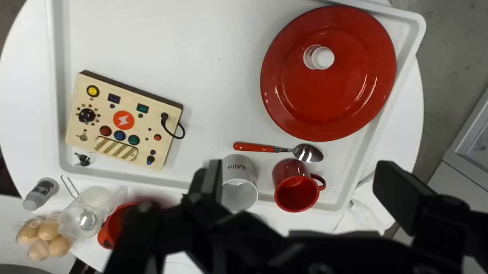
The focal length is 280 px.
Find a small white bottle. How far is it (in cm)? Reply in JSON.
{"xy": [321, 58], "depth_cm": 46.8}
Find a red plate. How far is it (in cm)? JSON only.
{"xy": [324, 102], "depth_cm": 57.1}
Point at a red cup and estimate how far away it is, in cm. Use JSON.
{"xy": [291, 187], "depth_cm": 64.3}
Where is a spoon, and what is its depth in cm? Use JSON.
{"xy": [254, 148], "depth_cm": 59.9}
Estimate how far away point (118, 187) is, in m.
0.63
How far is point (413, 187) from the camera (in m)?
0.13
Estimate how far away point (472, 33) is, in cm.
125.0
